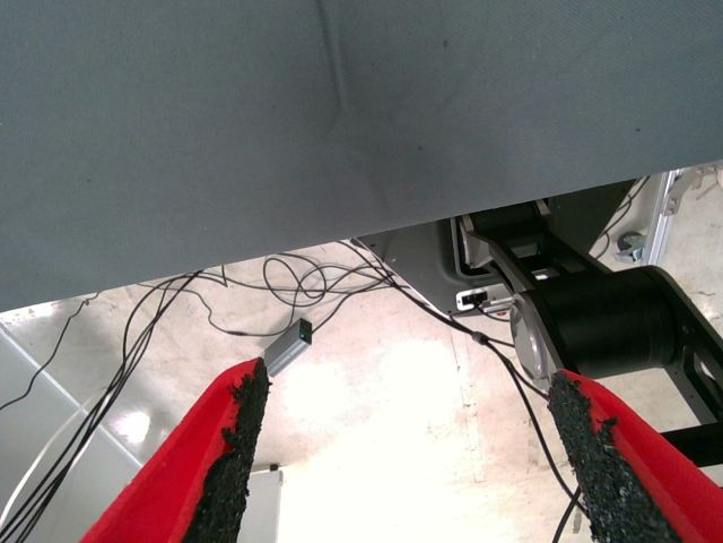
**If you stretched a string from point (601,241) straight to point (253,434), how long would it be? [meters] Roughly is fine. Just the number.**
1.4

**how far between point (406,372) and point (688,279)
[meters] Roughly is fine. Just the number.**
1.0

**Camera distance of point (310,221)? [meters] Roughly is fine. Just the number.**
0.2

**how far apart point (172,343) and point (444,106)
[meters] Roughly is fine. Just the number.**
1.5

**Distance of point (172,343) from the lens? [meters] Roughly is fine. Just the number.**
1.5

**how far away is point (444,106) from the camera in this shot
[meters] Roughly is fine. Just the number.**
0.2

